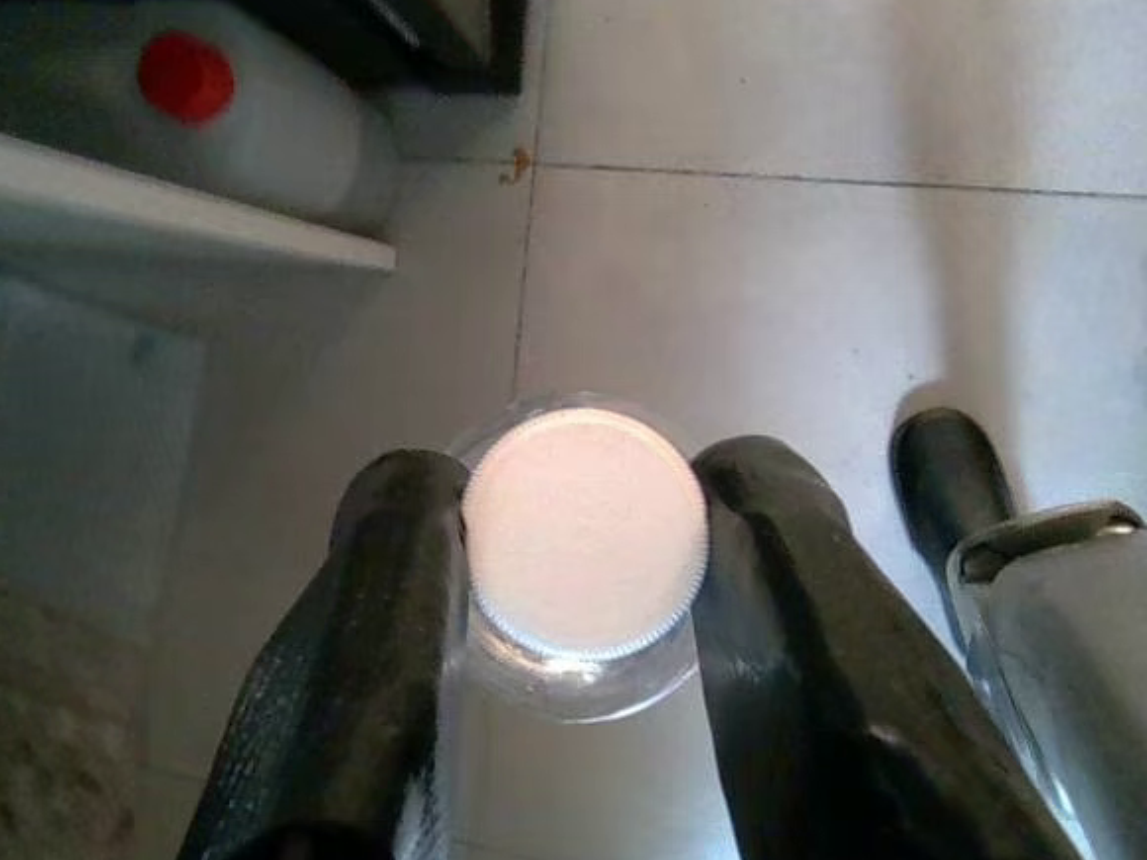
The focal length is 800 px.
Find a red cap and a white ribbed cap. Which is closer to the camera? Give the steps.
Red cap: at (180, 95), depth ≈ 43.5 cm
White ribbed cap: at (584, 530), depth ≈ 9.0 cm
Comparison: 9.0 < 43.5
Closer to the camera: white ribbed cap
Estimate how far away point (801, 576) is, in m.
0.070
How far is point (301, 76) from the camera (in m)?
0.486
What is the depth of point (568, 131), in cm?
59.1
